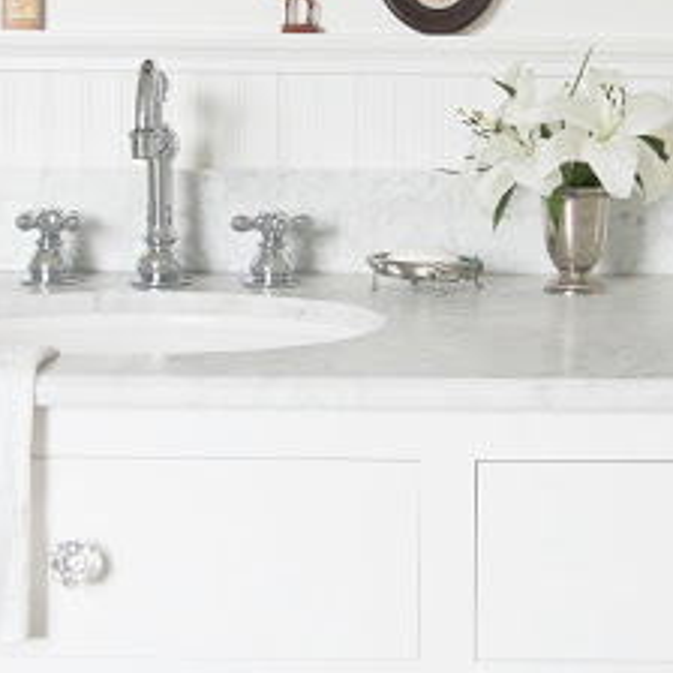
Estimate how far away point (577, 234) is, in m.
1.789
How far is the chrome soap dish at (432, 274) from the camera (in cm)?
178.0
